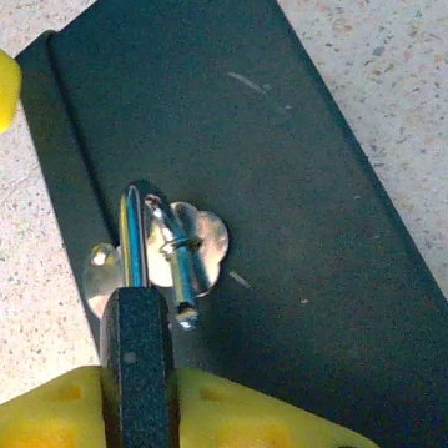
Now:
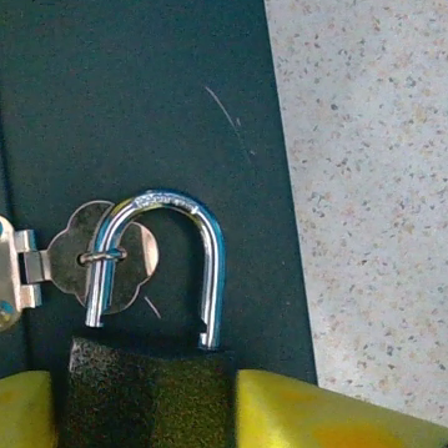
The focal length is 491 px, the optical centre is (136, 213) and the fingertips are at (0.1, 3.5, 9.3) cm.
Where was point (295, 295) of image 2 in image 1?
[386, 223]
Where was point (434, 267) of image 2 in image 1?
out of view
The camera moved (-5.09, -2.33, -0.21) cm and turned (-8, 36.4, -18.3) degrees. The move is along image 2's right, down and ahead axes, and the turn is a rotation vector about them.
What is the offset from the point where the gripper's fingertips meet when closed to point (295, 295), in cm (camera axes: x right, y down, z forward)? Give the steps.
Same point in image 1: (386, 223)
Lens distortion: small
With the camera's turn undone = (386, 223) rotated by (8, -36.4, 18.3) degrees = (56, 178)
Disparity in x = 56 - 295 = -239 px
Pixels from centre = 56 - 136 = -80 px
Depth = (focal length * move right - pixels from centre * move ahead) / disparity = (491 * (-5.09) - (-80) * (-0.21)) / (-239) = (-2499.19 - 16.8) / (-239) = -2515.99 / (-239) = 10.5 cm
Right of the camera = (x - centre x) * depth / focal length = (295 - 136) * 10.5 / 491 = 3.4 cm
Down from the camera = (y - centre y) * depth / focal length = (295 - 213) * 10.5 / 491 = 1.8 cm
Offset = (right, down, depth) - fingertips = (3.4, 1.8, 10.5) - (0.1, 3.5, 9.3) = (3.3, -1.7, 1.2) cm
If I closed now, would that point be between the fingertips? no
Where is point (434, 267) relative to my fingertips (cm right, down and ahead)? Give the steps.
Same point in image 1: out of view, so can't triangulate
Depth by eye ~ 24.0 cm
Right of the camera ~ 14.8 cm
Down from the camera ~ 2.7 cm
Offset = (right, down, depth) - fingertips = (14.8, 2.7, 24.0) - (0.1, 3.5, 9.3) = (14.7, -0.8, 14.7) cm
If I closed now, would that point be between the fingertips? no
